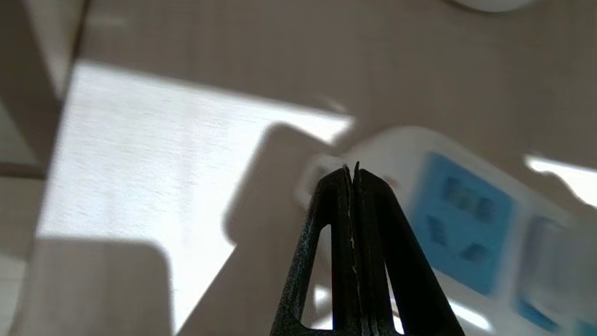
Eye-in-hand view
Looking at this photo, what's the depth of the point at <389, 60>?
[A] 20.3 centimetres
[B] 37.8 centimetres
A
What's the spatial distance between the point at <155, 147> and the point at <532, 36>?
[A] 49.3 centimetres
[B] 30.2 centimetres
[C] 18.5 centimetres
C
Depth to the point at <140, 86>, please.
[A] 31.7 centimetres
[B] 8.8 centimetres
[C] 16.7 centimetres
C
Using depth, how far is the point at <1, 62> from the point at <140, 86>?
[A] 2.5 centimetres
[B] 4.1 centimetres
B
